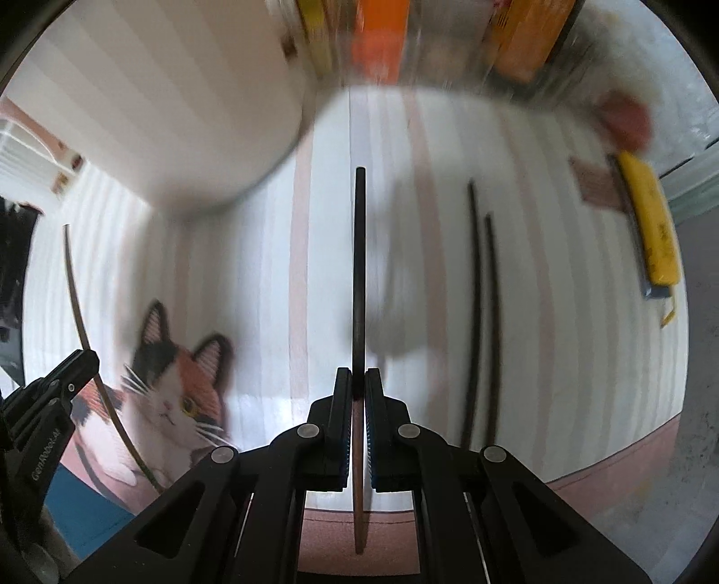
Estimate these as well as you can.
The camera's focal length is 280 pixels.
A straight line from the striped mat at (279, 251) to the white container at (179, 103) would be 0.107 metres long.
Along the viewing axis, the striped mat at (279, 251) lies beyond the dark chopstick at (359, 269) by 0.036 metres.
Looking through the camera, the spot at pixel (141, 241) is about 0.172 metres away.
Measured in 3D, the distance from the spot at pixel (141, 241) to the dark chopstick at (359, 269) is 0.189 metres.
